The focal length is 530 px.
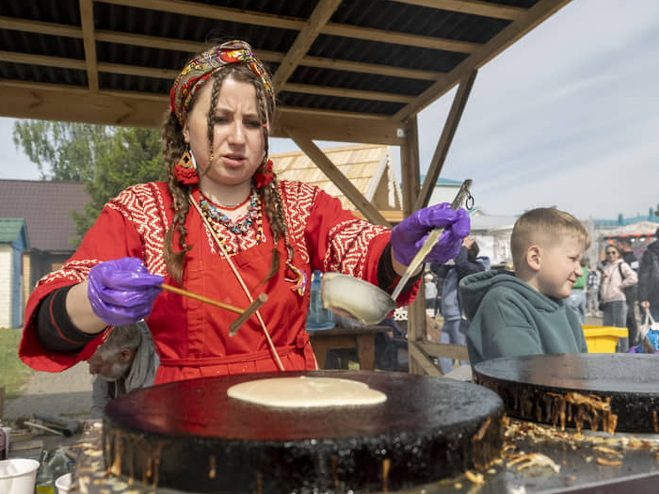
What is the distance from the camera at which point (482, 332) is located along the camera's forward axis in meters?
2.06

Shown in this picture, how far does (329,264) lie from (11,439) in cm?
383

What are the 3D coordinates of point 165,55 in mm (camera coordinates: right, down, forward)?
(-1308, -1530, 4220)

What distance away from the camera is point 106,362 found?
2.64 metres

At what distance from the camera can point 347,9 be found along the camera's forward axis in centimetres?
369

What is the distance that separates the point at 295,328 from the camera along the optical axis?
57.2 inches

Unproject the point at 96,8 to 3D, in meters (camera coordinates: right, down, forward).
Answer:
(-1.58, -1.62, 3.61)

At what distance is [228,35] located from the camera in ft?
12.8

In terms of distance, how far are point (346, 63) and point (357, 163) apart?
18.9 feet

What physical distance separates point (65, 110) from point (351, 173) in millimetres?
6105

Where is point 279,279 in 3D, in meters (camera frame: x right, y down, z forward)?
(-0.14, 0.09, 1.46)

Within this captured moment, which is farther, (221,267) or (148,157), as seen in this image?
(148,157)

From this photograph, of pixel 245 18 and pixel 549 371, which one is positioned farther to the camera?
pixel 245 18

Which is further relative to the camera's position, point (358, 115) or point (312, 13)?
point (358, 115)

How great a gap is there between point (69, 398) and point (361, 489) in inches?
335

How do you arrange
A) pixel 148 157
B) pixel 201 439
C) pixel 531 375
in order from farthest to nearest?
pixel 148 157 > pixel 531 375 > pixel 201 439

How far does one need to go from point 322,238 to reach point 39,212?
33.8 metres

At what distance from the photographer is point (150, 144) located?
22.2 metres

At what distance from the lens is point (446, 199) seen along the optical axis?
3529cm

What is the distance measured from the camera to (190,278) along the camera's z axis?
1.39 meters

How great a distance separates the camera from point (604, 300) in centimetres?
752

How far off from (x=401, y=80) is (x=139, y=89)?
2.41 meters

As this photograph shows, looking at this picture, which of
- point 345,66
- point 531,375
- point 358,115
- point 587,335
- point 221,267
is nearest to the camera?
point 531,375
